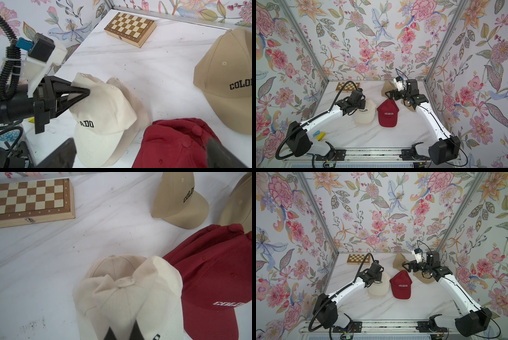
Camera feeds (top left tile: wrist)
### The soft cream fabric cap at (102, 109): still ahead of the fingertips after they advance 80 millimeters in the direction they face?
Yes

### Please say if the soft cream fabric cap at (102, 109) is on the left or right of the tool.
I'd say left.

